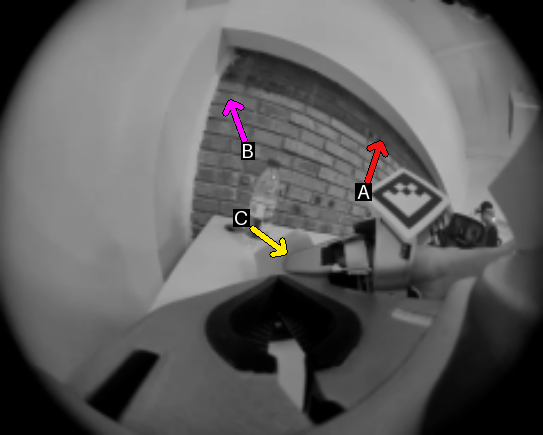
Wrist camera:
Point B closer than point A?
Yes
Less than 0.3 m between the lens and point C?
Yes
